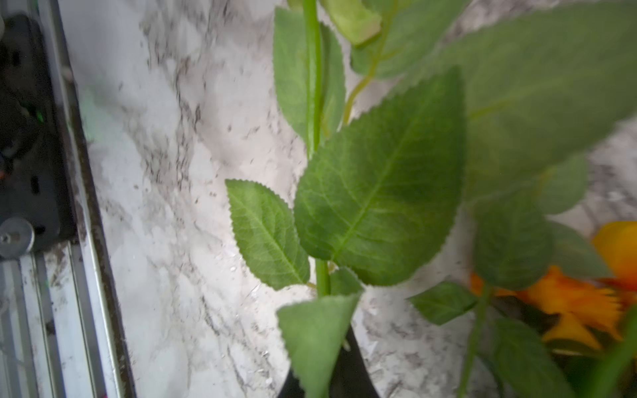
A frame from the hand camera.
Please tell me whether the point at column 272, row 353 or the point at column 247, row 89 is farther from the camera.
=> the point at column 247, row 89
How far back from the lens is the point at column 483, row 307? Roughly is fine.
=> 0.17m
The point at column 180, row 259 closer than 0.3m to the lens?
=> yep
From the camera, how far is the point at column 112, row 382? Roughly is fine.
=> 0.17m
Need depth of the point at column 65, row 223 from the camera. Roughly is fine.
=> 0.18m
Tell me the distance between the point at column 112, row 382 and the point at column 81, row 349. Roughly is fine.
=> 0.03m
Estimate, in the real 3D scene, the distance from the point at column 272, row 353 to the point at column 180, row 259. Roughly is fine.
=> 0.10m
Camera distance of the point at column 81, row 349? Roughly is fine.
=> 0.17m
